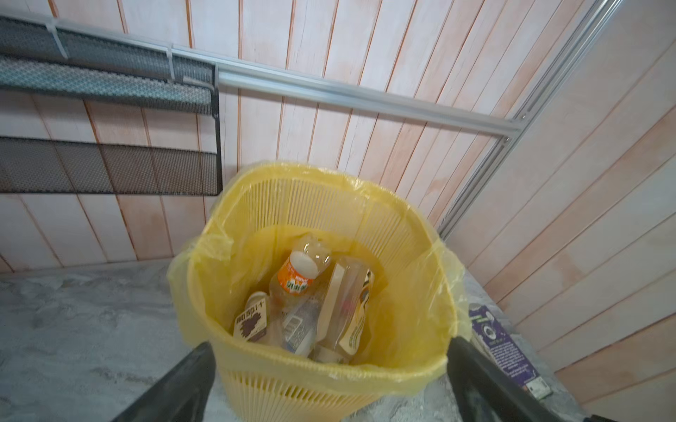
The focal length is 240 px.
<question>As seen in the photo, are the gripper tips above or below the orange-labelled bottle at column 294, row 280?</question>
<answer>Below.</answer>
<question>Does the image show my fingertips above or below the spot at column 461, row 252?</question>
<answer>Below.</answer>
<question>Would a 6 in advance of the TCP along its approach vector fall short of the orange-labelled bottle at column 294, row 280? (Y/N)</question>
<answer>Y.</answer>
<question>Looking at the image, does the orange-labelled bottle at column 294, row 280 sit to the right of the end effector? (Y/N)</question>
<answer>N.</answer>
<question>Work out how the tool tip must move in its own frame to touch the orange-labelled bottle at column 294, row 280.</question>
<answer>Left 2.1 in / down 6.5 in / forward 9.3 in.</answer>
